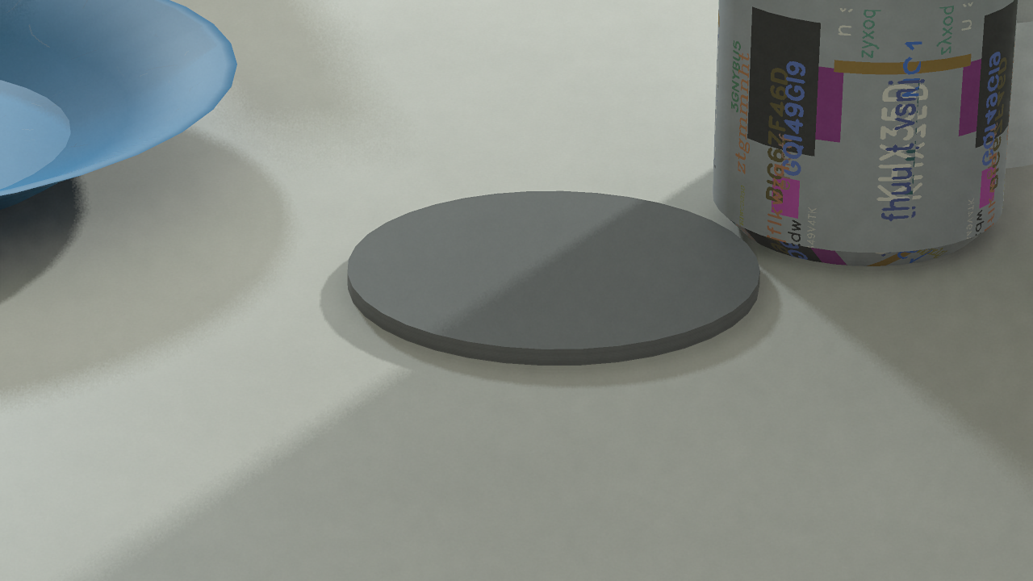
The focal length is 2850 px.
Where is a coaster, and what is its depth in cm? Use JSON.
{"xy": [553, 277], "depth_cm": 67.0}
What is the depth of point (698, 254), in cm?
68.4
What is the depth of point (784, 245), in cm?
68.9
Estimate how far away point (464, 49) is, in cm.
84.0
